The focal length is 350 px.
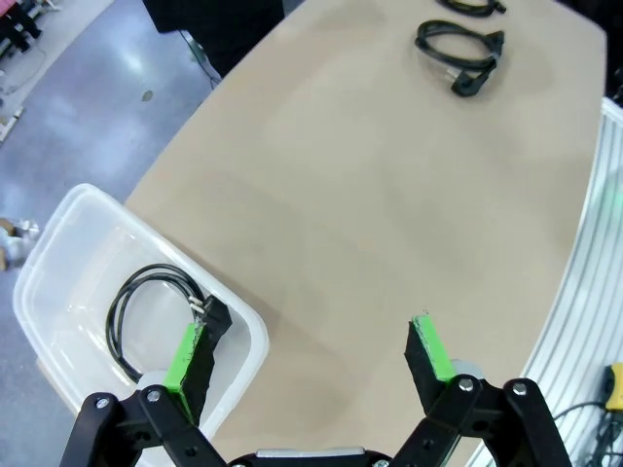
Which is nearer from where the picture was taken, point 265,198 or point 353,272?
point 353,272

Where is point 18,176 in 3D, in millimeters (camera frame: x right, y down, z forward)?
(-2050, -440, 1837)

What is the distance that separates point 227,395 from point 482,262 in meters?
0.33

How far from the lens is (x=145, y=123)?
1723 millimetres

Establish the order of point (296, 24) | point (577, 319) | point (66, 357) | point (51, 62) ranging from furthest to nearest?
1. point (51, 62)
2. point (296, 24)
3. point (577, 319)
4. point (66, 357)

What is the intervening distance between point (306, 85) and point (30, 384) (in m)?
2.01

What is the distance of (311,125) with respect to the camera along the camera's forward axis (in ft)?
1.62

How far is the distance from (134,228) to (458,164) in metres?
0.41

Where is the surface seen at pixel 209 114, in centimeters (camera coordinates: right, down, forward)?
(-16.2, -20.1, 52.9)

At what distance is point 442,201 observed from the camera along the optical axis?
0.43m

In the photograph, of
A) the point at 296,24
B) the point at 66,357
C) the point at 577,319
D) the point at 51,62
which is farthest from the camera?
the point at 51,62

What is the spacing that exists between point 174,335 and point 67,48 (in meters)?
3.21

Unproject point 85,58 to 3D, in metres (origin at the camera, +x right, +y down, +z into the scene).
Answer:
(-1.752, -1.402, 2.090)

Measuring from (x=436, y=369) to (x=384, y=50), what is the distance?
1.834 feet

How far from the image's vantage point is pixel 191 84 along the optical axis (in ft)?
5.75

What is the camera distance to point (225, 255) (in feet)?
1.47

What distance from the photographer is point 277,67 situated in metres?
0.54

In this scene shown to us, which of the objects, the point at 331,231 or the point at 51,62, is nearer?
the point at 331,231

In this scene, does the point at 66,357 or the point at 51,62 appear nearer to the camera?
the point at 66,357

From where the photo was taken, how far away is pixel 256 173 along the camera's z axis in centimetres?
48.0

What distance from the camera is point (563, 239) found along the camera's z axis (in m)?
0.39

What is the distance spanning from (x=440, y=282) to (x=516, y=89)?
1.164ft

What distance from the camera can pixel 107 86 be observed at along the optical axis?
1904 millimetres
